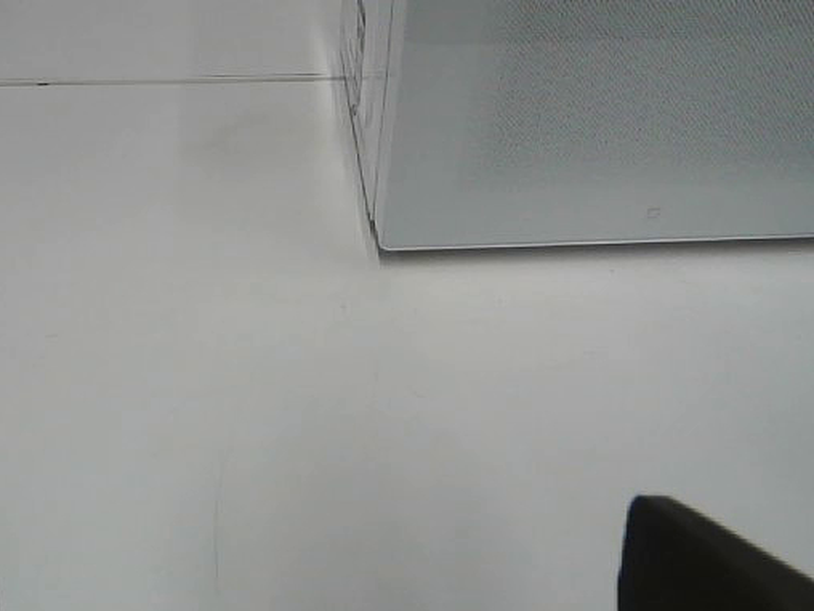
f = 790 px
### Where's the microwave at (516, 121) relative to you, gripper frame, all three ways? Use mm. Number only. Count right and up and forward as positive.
132, 33, 375

